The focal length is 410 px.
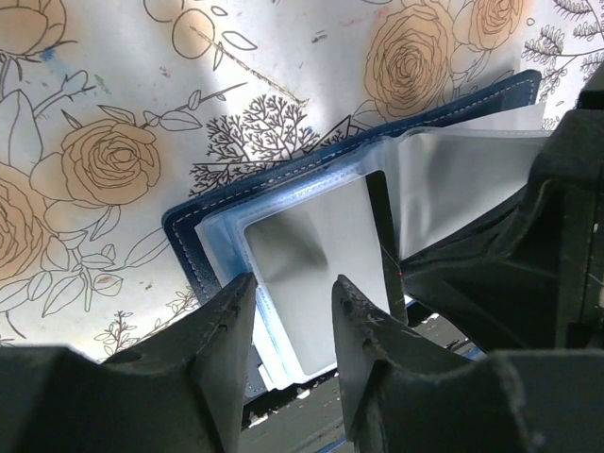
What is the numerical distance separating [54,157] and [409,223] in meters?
0.13

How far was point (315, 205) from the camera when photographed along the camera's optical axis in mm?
143

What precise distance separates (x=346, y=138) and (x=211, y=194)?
2.08 inches

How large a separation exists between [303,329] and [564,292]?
0.322 feet

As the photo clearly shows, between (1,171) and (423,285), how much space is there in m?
0.15

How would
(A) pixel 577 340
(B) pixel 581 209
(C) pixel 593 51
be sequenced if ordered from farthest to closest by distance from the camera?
(C) pixel 593 51, (A) pixel 577 340, (B) pixel 581 209

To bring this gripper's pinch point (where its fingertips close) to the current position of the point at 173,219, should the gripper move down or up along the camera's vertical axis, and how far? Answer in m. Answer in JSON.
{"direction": "up", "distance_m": 0.023}

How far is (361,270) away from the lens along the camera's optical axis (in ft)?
0.54

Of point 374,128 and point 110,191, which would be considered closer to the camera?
point 110,191

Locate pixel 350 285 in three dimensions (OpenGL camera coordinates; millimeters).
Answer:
(16, -19, -131)

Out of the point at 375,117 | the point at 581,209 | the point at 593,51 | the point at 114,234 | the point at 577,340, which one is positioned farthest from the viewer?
the point at 593,51

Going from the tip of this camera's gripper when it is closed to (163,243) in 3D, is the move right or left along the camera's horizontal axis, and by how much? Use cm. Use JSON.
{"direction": "left", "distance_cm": 4.2}

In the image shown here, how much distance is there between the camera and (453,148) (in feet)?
0.50

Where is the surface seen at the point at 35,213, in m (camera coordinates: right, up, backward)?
(-0.075, 0.004, -0.112)

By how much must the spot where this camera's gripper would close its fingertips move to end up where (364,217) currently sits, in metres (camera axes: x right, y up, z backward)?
(0.028, 0.024, -0.004)

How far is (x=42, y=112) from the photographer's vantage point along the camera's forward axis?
0.335ft

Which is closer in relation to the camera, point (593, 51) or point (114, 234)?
point (114, 234)

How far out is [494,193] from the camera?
0.525 ft

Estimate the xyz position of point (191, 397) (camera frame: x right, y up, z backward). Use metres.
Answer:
(-0.017, -0.027, -0.062)

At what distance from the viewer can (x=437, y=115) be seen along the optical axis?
0.524ft

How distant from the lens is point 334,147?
146 millimetres

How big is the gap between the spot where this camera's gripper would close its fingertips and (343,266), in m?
0.02

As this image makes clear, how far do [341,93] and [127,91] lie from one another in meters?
0.07

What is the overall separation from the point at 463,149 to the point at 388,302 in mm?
71

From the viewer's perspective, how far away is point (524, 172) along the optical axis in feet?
0.49

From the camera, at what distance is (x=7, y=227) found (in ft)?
0.36
